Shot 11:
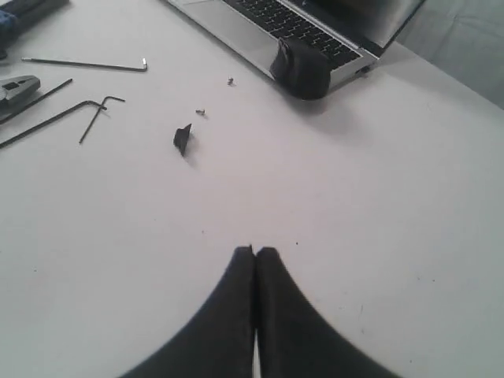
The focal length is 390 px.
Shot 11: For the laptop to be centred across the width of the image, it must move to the left.
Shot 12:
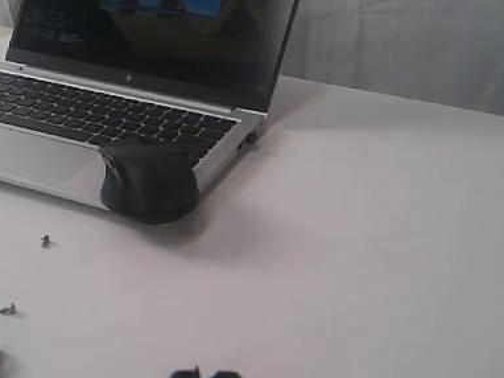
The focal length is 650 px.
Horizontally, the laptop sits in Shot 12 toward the left.
